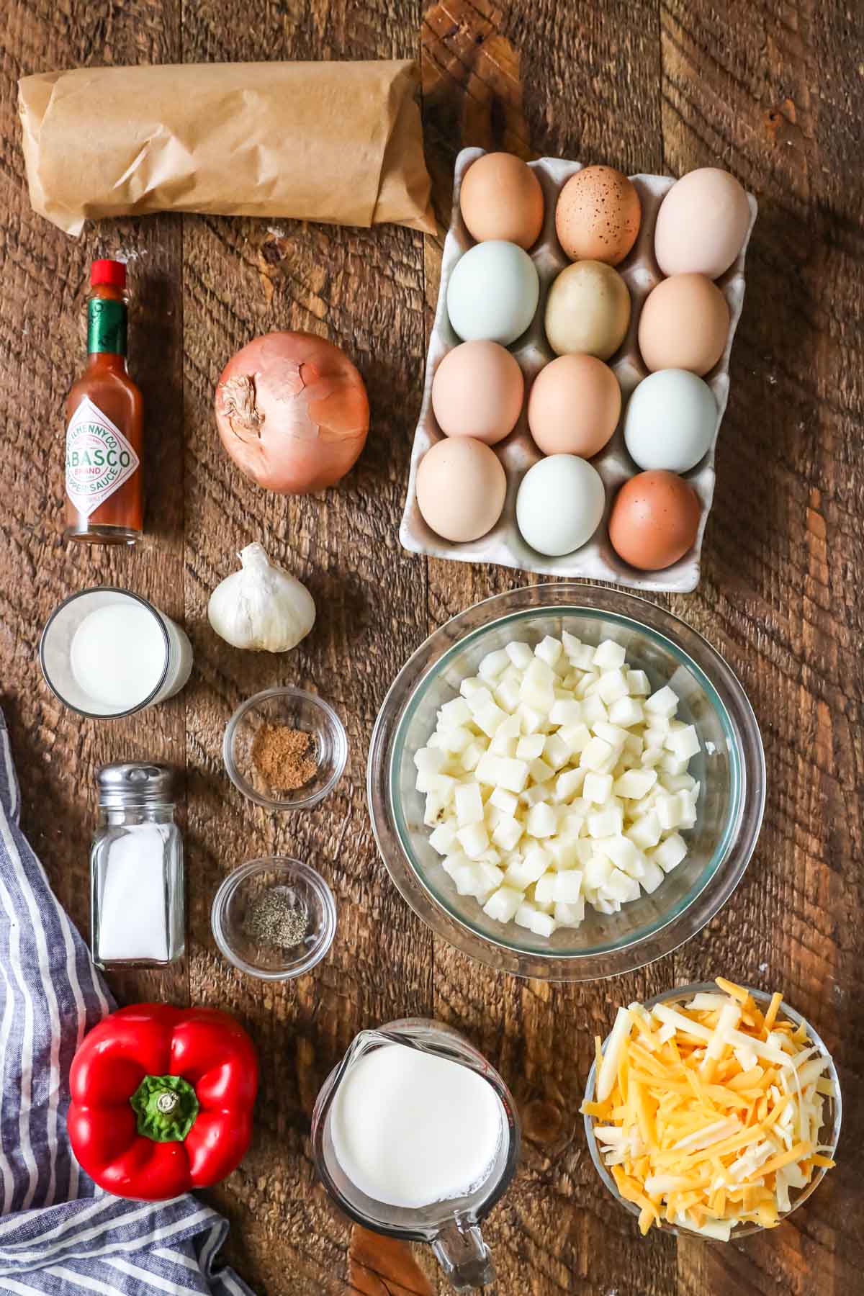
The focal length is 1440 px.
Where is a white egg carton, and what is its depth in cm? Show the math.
Location: (531, 363)
Opposite edges: (551, 573), (582, 165)
Apparent span = √((582 − 551)² + (573 − 165)²) = 409 px
Physical span ≈ 19.7 cm
Depth = focal length × physical span / apparent span = 1440 × 19.7 / 409 = 69.4 cm
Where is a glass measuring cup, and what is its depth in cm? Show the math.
Location: (439, 1215)
Opposite edges: (382, 1028), (465, 1289)
Apparent span = √((465 − 382)² + (1289 − 1028)²) = 274 px
Physical span ≈ 12.8 cm
Depth = focal length × physical span / apparent span = 1440 × 12.8 / 274 = 67.3 cm
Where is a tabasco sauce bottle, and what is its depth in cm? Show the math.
Location: (105, 424)
Opposite edges: (103, 543), (108, 261)
Apparent span = √((108 − 103)² + (543 − 261)²) = 282 px
Physical span ≈ 13.9 cm
Depth = focal length × physical span / apparent span = 1440 × 13.9 / 282 = 71.0 cm
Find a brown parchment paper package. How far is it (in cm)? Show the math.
Location: (228, 142)
Opposite edges: (26, 137), (423, 149)
Apparent span = √((423 − 26)² + (149 − 137)²) = 397 px
Physical span ≈ 19.3 cm
Depth = focal length × physical span / apparent span = 1440 × 19.3 / 397 = 70.0 cm
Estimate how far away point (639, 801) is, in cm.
68.3
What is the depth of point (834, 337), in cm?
72.9
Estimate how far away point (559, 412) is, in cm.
67.2
